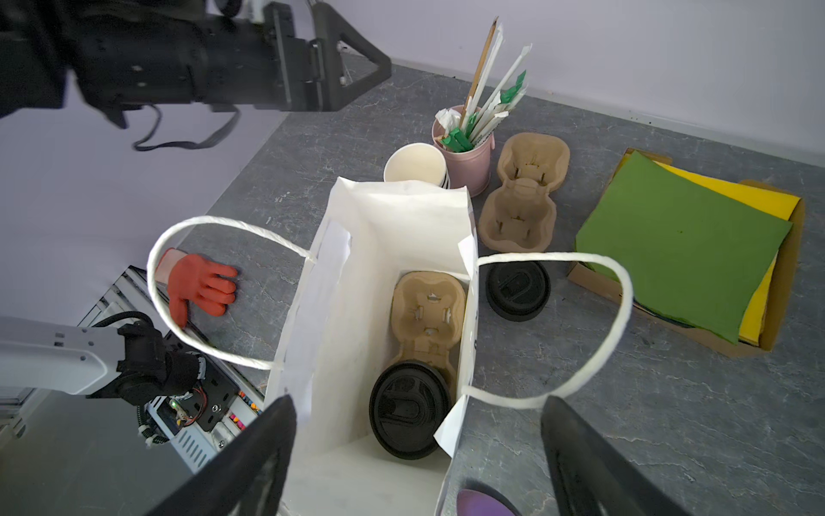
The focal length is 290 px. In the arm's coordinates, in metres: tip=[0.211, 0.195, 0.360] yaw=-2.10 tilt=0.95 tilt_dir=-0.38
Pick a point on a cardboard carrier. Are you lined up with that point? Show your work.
Cardboard carrier: at (428, 304)
Where the gripper would land if it went straight down: (448, 408)
Gap right in the picture ≈ -0.048 m
Gap up in the picture ≈ 0.133 m
Picture right, in the arm's axes = (cos(yaw), sin(yaw)) = (cos(-2.10), sin(-2.10)) = (-0.505, -0.863)
Picture up, in the arm's axes = (-sin(yaw), cos(yaw)) = (0.863, -0.505)
Move = gap right × picture right + gap up × picture up = -0.048 × (-0.505, -0.863) + 0.133 × (0.863, -0.505) = (0.139, -0.026) m
Goal = tip + move = (0.211, 0.195) + (0.139, -0.026) = (0.350, 0.169) m
Length of the move = √(0.139² + (-0.026)²) = 0.141 m
Lined up (within 0.02 m)? 0.141 ≥ 0.02, so no
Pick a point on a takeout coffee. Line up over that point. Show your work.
Takeout coffee: at (408, 409)
Where the gripper would land if it went straight down: (448, 408)
Gap right in the picture ≈ -0.054 m
Gap up in the picture ≈ -0.001 m
Picture right, in the arm's axes = (cos(yaw), sin(yaw)) = (cos(-2.10), sin(-2.10)) = (-0.505, -0.863)
Picture up, in the arm's axes = (-sin(yaw), cos(yaw)) = (0.863, -0.505)
Move = gap right × picture right + gap up × picture up = -0.054 × (-0.505, -0.863) + (-0.001) × (0.863, -0.505) = (0.026, 0.047) m
Goal = tip + move = (0.211, 0.195) + (0.026, 0.047) = (0.237, 0.242) m
Length of the move = √(0.026² + 0.047²) = 0.054 m
Lined up before moving (within 0.02 m)? 0.054 ≥ 0.02, so no
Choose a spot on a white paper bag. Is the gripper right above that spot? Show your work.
White paper bag: at (380, 214)
Where the gripper would land if it went straight down: (448, 408)
Gap right in the picture ≈ -0.061 m
Gap up in the picture ≈ 0.161 m
Picture right, in the arm's axes = (cos(yaw), sin(yaw)) = (cos(-2.10), sin(-2.10)) = (-0.505, -0.863)
Picture up, in the arm's axes = (-sin(yaw), cos(yaw)) = (0.863, -0.505)
Move = gap right × picture right + gap up × picture up = -0.061 × (-0.505, -0.863) + 0.161 × (0.863, -0.505) = (0.170, -0.029) m
Goal = tip + move = (0.211, 0.195) + (0.170, -0.029) = (0.381, 0.166) m
Length of the move = √(0.170² + (-0.029)²) = 0.172 m
Lined up (within 0.02 m)? 0.172 ≥ 0.02, so no
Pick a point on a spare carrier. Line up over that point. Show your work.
Spare carrier: at (522, 191)
Where the gripper would land if it went straight down: (448, 408)
Gap right in the picture ≈ 0.112 m
Gap up in the picture ≈ 0.278 m
Picture right, in the arm's axes = (cos(yaw), sin(yaw)) = (cos(-2.10), sin(-2.10)) = (-0.505, -0.863)
Picture up, in the arm's axes = (-sin(yaw), cos(yaw)) = (0.863, -0.505)
Move = gap right × picture right + gap up × picture up = 0.112 × (-0.505, -0.863) + 0.278 × (0.863, -0.505) = (0.183, -0.237) m
Goal = tip + move = (0.211, 0.195) + (0.183, -0.237) = (0.394, -0.042) m
Length of the move = √(0.183² + (-0.237)²) = 0.299 m
Lined up before moving (within 0.02 m)? 0.299 ≥ 0.02, so no
